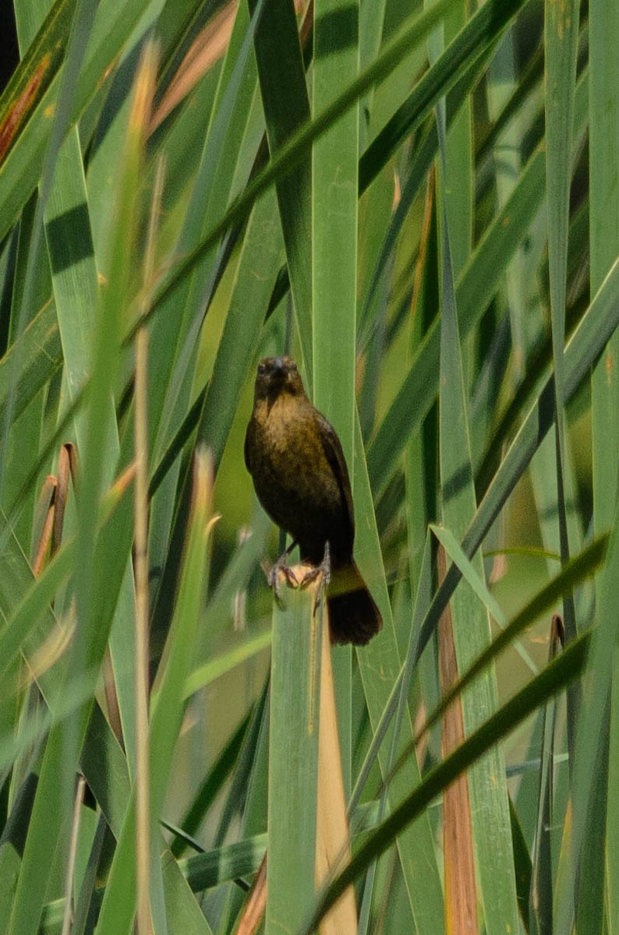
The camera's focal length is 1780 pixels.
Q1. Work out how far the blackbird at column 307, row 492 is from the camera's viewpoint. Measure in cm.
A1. 95.0

